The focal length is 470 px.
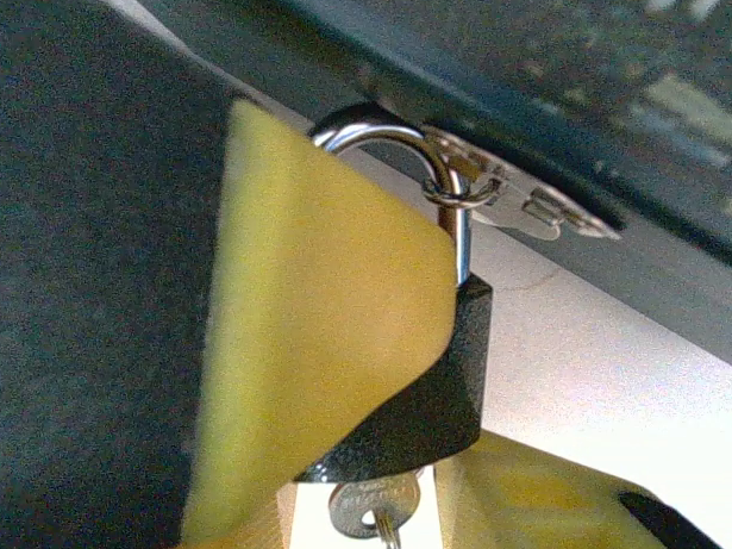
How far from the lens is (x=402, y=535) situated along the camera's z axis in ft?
0.427

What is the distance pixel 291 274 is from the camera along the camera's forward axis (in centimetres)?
3.5

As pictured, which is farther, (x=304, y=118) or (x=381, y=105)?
(x=304, y=118)

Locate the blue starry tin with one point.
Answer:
[601,61]

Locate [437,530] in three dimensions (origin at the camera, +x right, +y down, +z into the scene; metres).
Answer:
(0.020, 0.072, 0.131)

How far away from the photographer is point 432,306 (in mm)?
58

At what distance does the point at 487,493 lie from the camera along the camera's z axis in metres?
0.066

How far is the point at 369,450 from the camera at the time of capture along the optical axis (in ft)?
0.219

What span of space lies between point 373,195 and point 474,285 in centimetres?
3.4

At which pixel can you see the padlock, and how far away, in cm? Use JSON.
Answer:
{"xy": [446, 388], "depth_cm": 7.0}

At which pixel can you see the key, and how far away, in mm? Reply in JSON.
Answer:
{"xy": [369, 509], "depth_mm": 81}

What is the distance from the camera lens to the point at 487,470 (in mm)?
72

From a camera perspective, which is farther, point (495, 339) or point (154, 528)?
point (495, 339)

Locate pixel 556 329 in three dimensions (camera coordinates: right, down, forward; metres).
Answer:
(0.051, 0.015, 0.125)

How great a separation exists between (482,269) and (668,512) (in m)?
0.070

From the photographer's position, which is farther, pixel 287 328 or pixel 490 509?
pixel 490 509

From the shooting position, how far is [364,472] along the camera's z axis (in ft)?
0.221

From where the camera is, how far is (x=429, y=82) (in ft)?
0.176

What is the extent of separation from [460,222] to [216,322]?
0.047m
